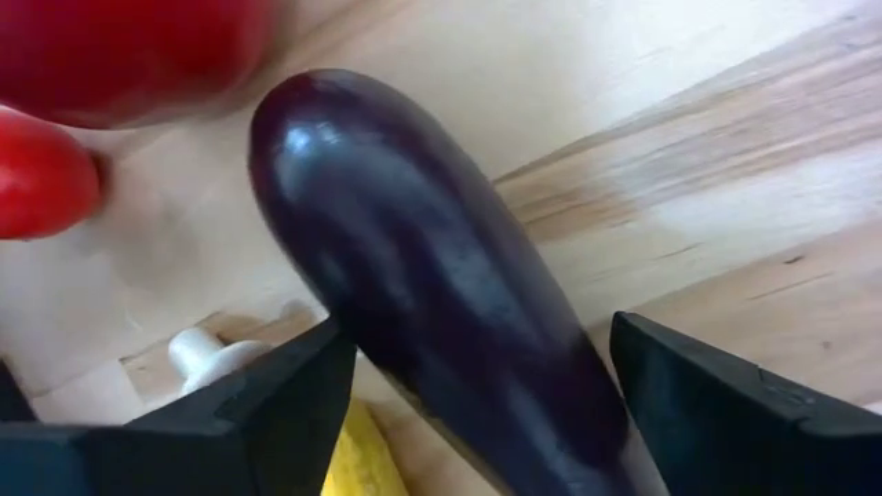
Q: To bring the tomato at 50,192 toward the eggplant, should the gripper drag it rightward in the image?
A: yes
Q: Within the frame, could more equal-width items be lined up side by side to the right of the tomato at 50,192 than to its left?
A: yes
